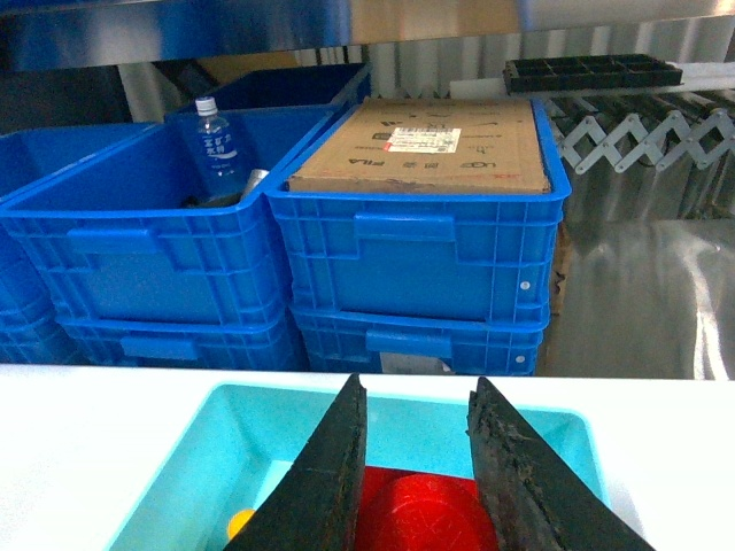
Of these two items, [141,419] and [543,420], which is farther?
[141,419]

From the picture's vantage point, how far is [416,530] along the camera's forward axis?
79 mm

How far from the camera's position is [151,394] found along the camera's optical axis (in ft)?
1.820

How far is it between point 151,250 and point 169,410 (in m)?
0.185

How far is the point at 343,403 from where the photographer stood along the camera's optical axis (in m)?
0.087

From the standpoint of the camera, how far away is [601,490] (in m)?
0.300

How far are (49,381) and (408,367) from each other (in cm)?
46.1

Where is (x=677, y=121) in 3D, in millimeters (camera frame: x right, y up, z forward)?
(792, 436, 1190)

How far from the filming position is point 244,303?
0.546m

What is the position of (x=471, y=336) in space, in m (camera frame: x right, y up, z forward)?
(0.115, -0.058, 0.542)

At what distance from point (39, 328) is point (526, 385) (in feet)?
2.045

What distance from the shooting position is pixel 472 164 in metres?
0.555

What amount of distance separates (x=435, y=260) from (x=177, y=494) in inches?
12.78

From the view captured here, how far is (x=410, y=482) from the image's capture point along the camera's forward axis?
3.53 inches

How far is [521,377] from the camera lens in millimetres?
569

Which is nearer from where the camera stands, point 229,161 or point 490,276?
point 490,276

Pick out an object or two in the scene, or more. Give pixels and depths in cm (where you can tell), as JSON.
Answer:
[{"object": "dark blue ribbed crates", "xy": [424, 240], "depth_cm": 47.6}, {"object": "small red block", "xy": [419, 515], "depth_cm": 8.1}, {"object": "pale turquoise plastic blue box", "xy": [231, 431], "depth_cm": 42.7}, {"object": "shelf", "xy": [286, 23]}]
